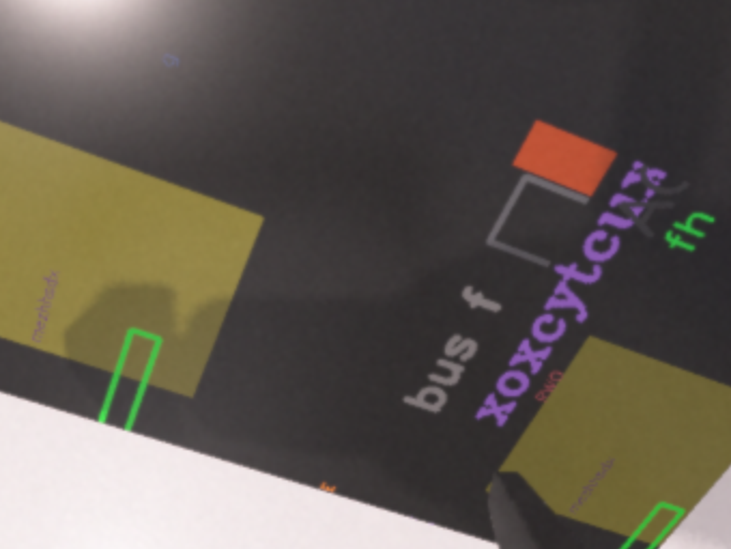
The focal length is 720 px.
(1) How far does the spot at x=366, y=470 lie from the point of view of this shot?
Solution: 17.7cm.
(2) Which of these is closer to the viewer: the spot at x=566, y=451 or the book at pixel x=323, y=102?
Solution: The book at pixel x=323, y=102 is in front.
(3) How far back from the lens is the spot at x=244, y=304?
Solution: I'd say 15.4cm.
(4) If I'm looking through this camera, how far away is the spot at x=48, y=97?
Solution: It's 13.2cm away.
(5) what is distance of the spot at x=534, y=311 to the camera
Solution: 16.1cm from the camera.
